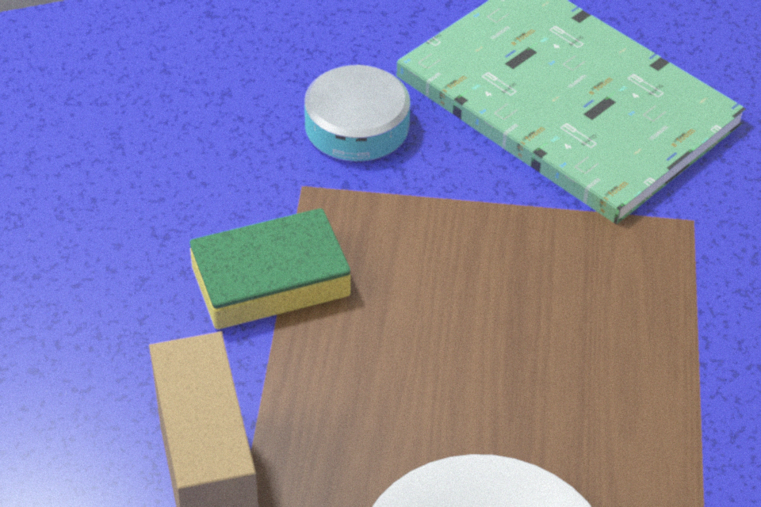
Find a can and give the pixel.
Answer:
(357, 112)

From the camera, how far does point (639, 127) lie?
51.90 inches

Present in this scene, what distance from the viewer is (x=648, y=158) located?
1.295 m

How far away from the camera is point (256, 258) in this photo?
3.931 ft

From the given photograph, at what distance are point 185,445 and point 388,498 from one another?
0.150 meters

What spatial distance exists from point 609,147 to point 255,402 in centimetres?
36.5

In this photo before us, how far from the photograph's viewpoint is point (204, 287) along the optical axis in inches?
46.79

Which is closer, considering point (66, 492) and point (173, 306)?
point (66, 492)

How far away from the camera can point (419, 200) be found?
4.208 feet

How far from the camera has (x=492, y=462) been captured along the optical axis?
43.22 inches

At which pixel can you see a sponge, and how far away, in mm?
(269, 268), 1192 mm

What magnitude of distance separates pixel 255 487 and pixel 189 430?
55mm

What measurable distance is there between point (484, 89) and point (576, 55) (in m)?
0.092

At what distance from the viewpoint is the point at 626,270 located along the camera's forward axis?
1.237 meters

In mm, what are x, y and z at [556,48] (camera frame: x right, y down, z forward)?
(149, -174, 1382)

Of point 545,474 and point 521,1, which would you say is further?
point 521,1

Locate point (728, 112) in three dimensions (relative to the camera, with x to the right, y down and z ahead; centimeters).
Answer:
(28.5, -11.6, 133.3)

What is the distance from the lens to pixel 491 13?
141.1 centimetres

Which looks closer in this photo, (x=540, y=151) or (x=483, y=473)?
(x=483, y=473)
